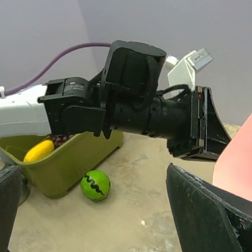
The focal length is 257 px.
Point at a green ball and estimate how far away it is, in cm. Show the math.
Pixel: (95, 185)
Endpoints: (95, 170), (95, 201)
Apparent size = 201 − 170 = 31 px
Actual size ≈ 8.4 cm
Depth = focal length × actual size ÷ apparent size = 257 × 8.4 ÷ 31 = 69.6 cm
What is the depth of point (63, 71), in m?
1.00
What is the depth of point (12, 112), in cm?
33.2
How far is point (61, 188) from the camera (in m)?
0.75
